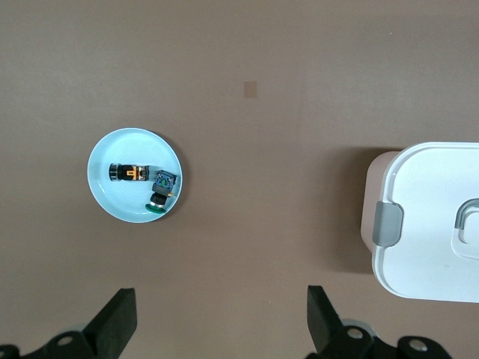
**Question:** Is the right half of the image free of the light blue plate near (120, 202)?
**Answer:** yes

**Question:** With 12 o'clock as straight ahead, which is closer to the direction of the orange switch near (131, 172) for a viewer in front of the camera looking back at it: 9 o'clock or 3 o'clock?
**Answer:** 3 o'clock

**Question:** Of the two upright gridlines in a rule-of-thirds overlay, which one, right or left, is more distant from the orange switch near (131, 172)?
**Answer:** right

